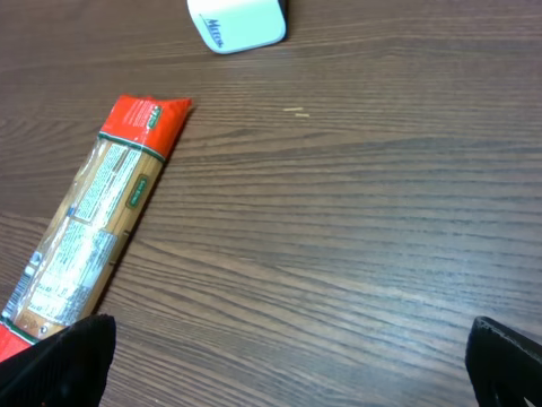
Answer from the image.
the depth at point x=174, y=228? 33.4 centimeters
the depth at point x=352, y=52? 33.8 centimeters
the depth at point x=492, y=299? 22.4 centimeters
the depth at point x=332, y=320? 25.5 centimeters
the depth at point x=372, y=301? 25.0 centimeters
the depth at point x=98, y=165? 34.5 centimeters
